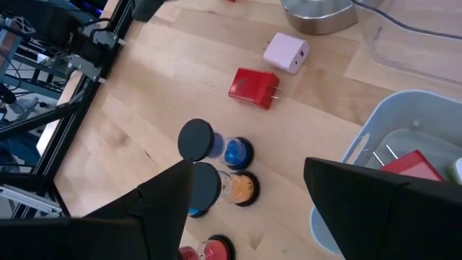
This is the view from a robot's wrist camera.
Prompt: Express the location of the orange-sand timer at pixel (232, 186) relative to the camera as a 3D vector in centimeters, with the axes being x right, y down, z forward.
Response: (0.2, 6.4, 26.3)

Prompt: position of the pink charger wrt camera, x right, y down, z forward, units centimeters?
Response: (7.3, -10.1, 29.7)

